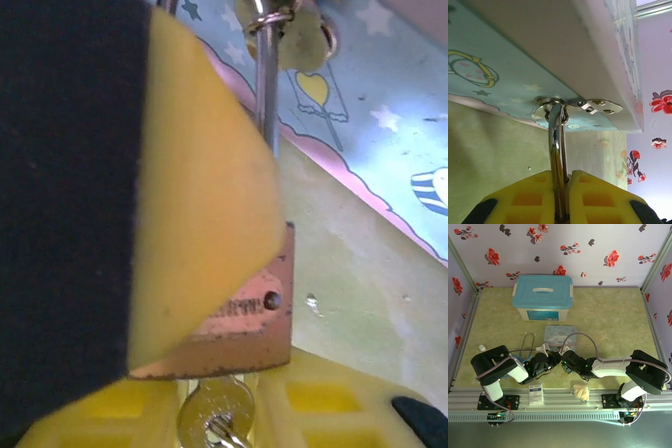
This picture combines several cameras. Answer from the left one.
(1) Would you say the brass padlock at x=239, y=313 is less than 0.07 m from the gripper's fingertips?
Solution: yes
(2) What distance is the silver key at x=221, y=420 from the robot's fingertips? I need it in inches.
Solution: approximately 0.8 in
